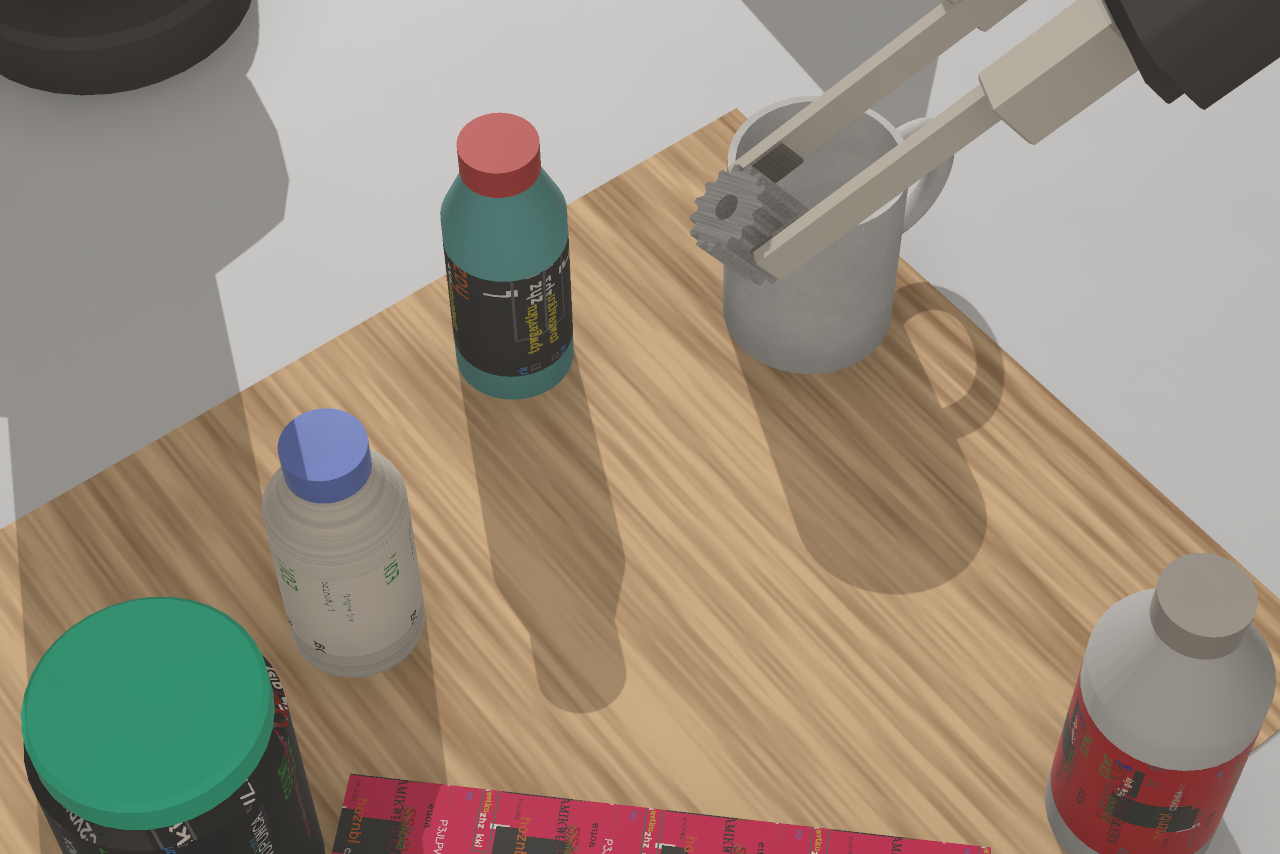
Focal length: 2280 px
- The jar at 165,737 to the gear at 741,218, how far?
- 23 cm
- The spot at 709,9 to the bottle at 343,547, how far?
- 38 cm
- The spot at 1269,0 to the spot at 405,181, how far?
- 49 cm
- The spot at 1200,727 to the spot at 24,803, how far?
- 40 cm
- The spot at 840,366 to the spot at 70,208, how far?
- 33 cm
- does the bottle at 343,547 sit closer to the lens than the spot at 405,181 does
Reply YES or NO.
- YES
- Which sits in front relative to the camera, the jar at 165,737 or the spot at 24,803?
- The jar at 165,737
